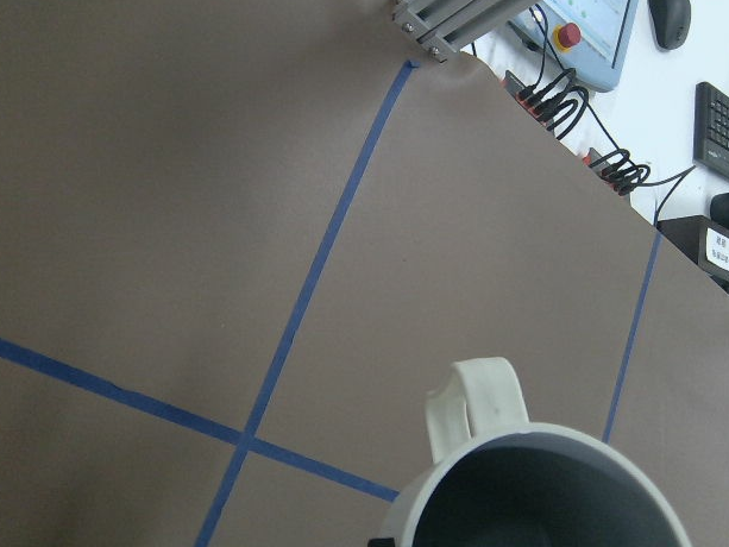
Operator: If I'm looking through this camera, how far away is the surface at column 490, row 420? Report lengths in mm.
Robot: roughly 173 millimetres
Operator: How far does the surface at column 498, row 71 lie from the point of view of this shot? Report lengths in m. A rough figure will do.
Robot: roughly 0.71 metres
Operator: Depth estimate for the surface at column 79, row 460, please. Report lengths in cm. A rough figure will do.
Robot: roughly 35 centimetres
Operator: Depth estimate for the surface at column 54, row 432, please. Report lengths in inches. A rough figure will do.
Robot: roughly 13 inches
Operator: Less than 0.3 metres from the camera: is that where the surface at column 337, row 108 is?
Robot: no
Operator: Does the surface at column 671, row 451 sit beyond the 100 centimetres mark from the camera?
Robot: no
